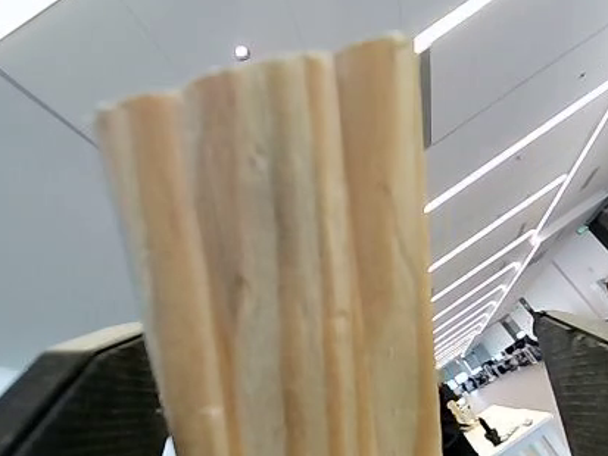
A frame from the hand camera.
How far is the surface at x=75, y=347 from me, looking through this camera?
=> ~7.1 centimeters.
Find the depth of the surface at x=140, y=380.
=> ~7.9 centimeters.
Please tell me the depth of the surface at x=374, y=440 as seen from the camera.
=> ~6.9 centimeters.
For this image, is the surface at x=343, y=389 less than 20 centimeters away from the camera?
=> Yes.
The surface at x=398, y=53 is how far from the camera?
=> ~7.3 centimeters.
